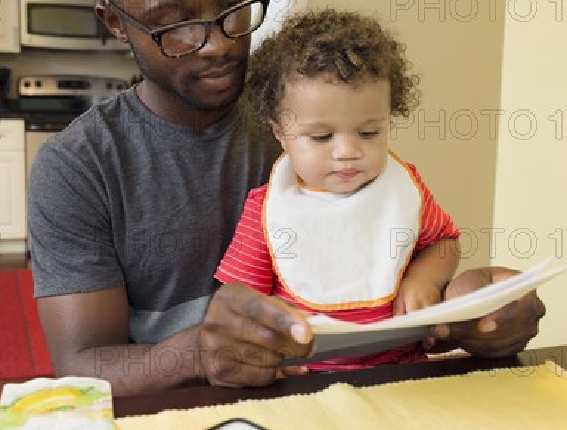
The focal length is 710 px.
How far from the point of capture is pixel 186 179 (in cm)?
122

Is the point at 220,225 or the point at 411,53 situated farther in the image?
the point at 411,53

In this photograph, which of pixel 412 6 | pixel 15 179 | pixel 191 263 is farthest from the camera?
pixel 15 179

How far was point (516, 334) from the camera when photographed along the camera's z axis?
87 centimetres

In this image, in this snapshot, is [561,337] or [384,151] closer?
[384,151]

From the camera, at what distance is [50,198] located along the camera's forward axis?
3.72 ft

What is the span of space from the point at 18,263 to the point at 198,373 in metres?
3.90

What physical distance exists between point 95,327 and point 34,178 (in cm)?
28

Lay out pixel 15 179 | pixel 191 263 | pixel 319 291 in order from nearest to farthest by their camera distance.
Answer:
pixel 319 291
pixel 191 263
pixel 15 179

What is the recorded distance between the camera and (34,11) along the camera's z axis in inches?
189

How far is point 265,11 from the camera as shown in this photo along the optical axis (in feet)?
4.04

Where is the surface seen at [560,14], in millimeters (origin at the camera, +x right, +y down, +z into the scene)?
(719, -523, 1898)

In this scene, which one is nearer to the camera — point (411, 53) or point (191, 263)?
point (191, 263)

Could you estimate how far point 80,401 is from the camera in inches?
26.5

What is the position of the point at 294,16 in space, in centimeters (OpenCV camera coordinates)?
(2, -34, 121)

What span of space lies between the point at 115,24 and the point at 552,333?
1481 millimetres

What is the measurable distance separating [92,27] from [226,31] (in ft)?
13.6

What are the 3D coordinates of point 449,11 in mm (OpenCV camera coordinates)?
(412, -508, 1798)

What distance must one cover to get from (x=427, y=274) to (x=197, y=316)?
40 centimetres

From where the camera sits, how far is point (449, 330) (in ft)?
2.75

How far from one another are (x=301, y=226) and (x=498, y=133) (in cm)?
108

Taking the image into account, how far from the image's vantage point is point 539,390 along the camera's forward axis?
77cm

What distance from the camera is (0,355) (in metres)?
2.86
